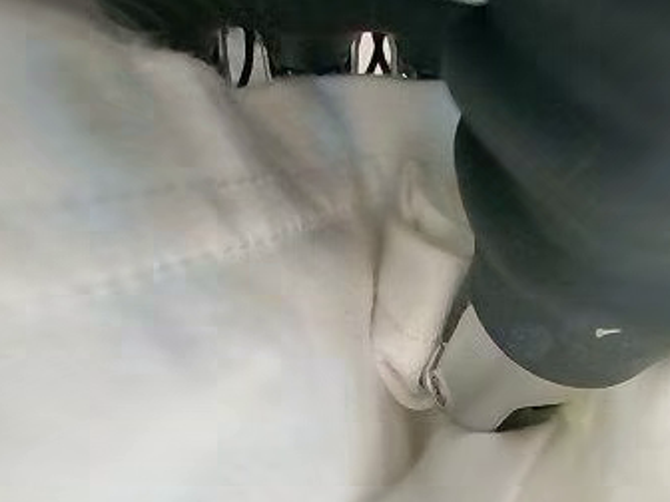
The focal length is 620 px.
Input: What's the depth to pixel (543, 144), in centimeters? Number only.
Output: 7.0
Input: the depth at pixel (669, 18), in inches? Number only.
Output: 2.1
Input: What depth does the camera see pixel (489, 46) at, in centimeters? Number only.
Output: 6.8
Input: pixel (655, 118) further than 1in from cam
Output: Yes
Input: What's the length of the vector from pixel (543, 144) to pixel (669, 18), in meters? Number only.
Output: 0.019
